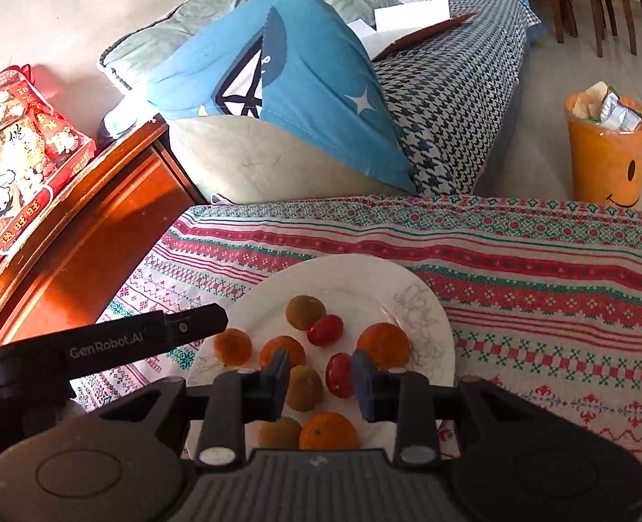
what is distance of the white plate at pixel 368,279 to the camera about 0.250 m
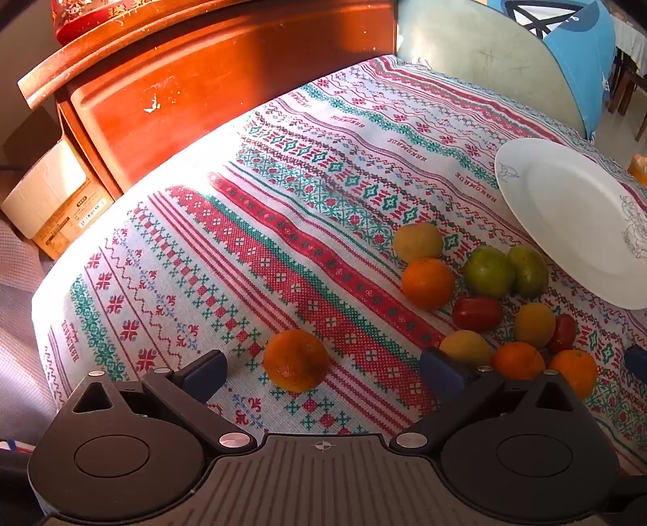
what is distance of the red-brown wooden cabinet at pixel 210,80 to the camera about 0.225 m
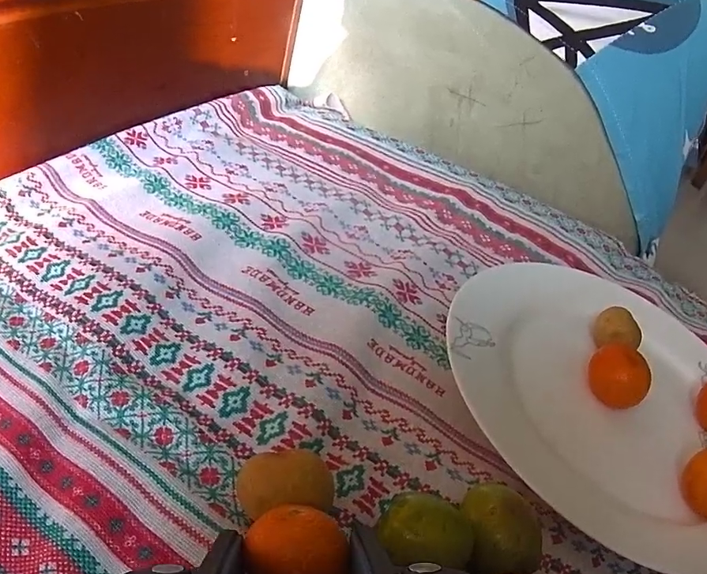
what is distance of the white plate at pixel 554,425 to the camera about 0.240 m
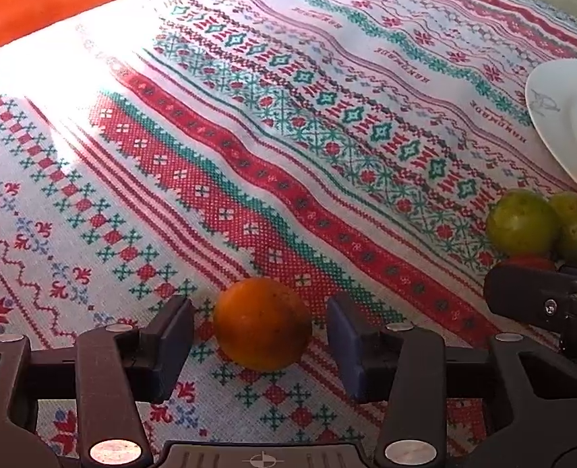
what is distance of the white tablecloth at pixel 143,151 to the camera about 0.219 m
